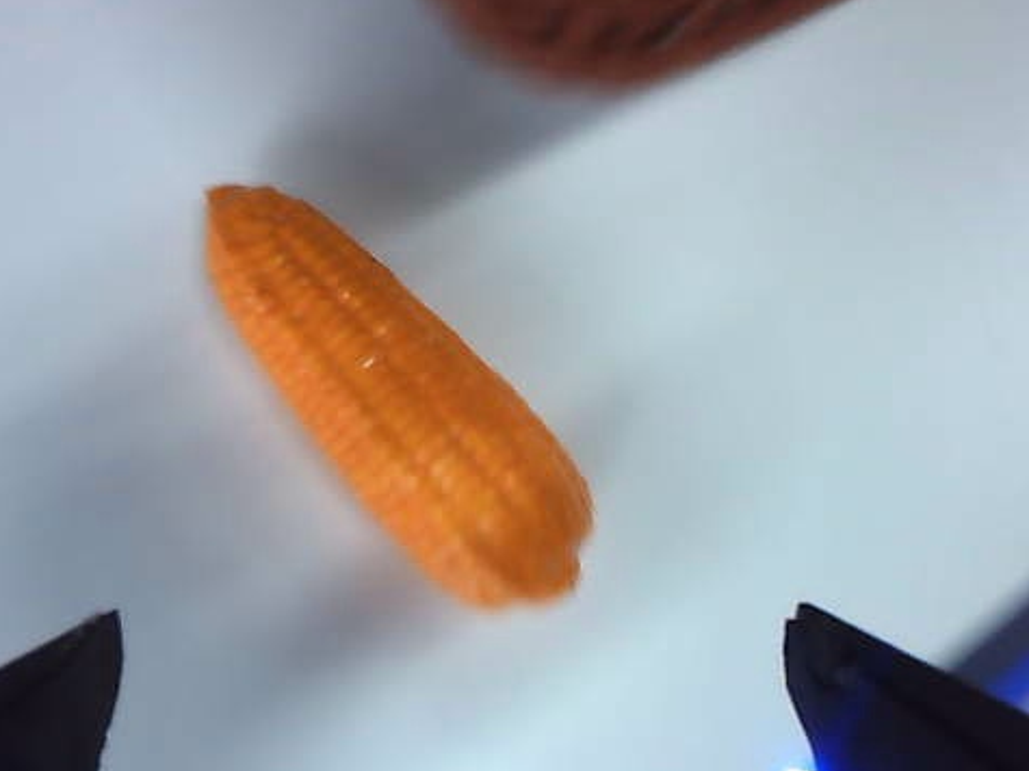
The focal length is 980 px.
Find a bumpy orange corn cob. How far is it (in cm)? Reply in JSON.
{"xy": [430, 436], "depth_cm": 22.0}
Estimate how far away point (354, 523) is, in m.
0.276
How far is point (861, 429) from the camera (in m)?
0.299
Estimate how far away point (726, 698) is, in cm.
28.0
